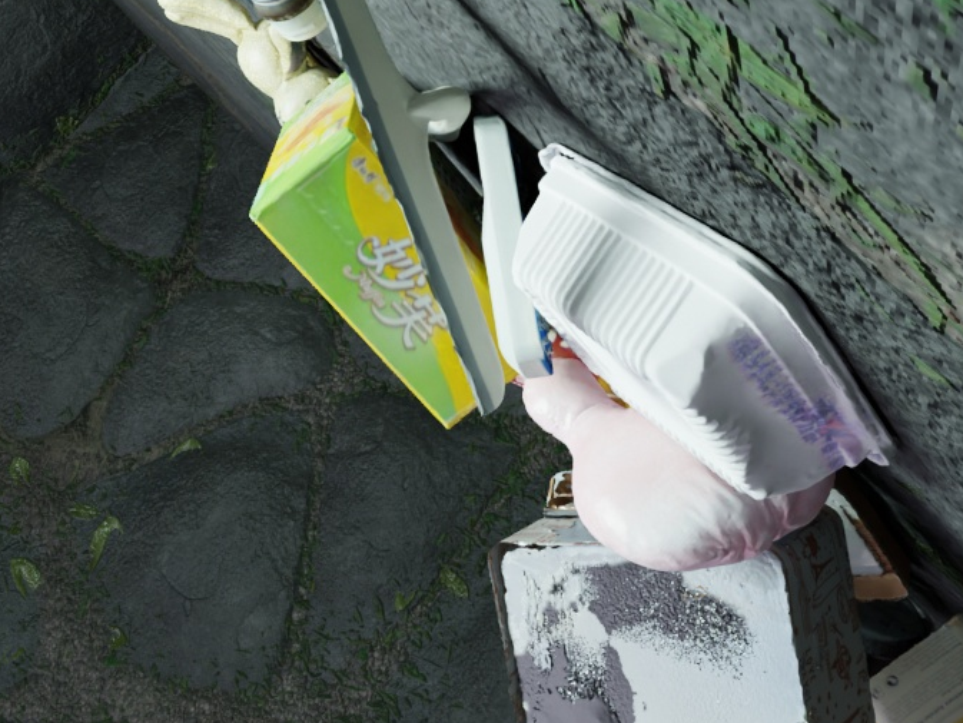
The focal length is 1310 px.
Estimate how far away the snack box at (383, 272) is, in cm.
75.1
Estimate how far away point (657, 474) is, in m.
0.604
